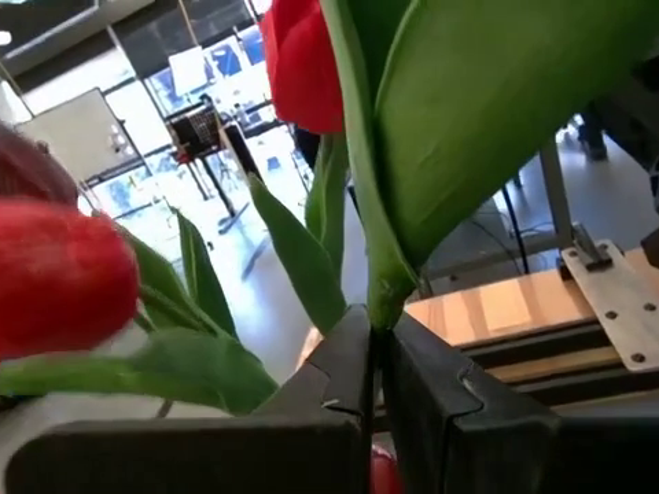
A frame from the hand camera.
- Compare the depth of the point at (84,169) and the red tulip at (302,55); which is closer to the camera?
a) the point at (84,169)
b) the red tulip at (302,55)
- b)
- I want the depth gap: how far behind the point at (429,338) is the point at (117,199)?
a) 653.8 in
b) 177.3 in
c) 340.5 in
d) 1255.7 in
- b)
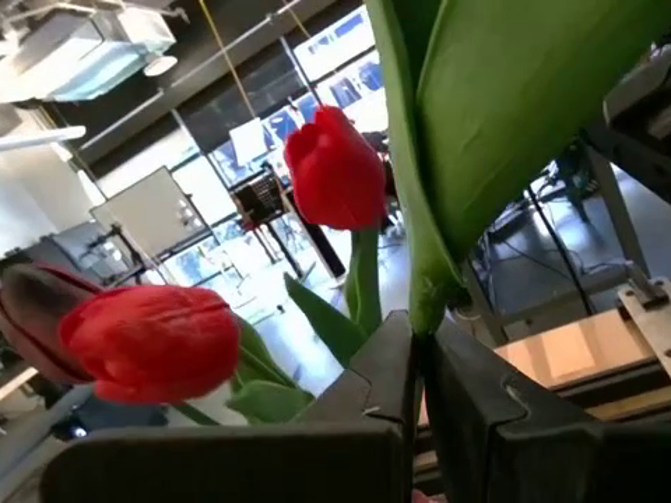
- Compare the depth of the point at (633,355) and the point at (106,234); which is closer to the camera?
a) the point at (633,355)
b) the point at (106,234)
- a)
- I want the depth gap: how far behind the point at (108,38) is the point at (150,67)?
a) 273.2 in
b) 125.4 in
c) 26.4 in
d) 57.6 in
- c)
